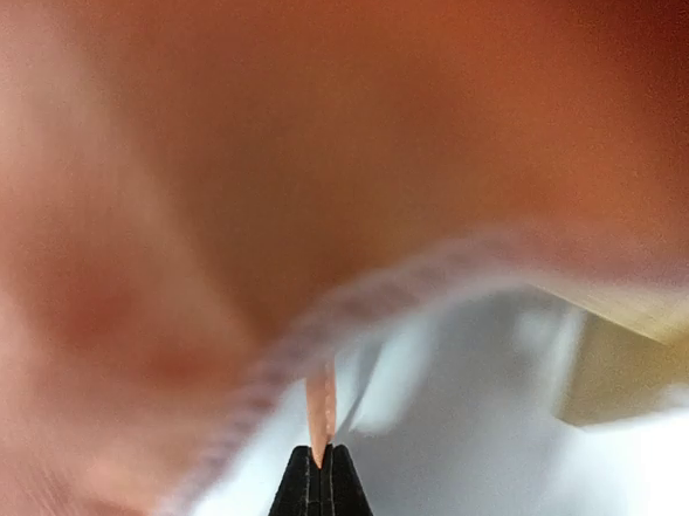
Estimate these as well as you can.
In this image, the depth of point (517, 387) is roughly 10.9 cm.
Measured in 3D, the distance from point (646, 414) to point (617, 432) is 1.3 cm.
The estimated distance from point (517, 387) to point (259, 507) is 8.7 cm.
Of point (259, 507) and point (324, 459), the more remote from the camera is point (259, 507).
The actual distance between point (324, 459) and point (379, 484) is close to 3.0 cm.
Looking through the camera, point (379, 484) is about 10.3 cm away.
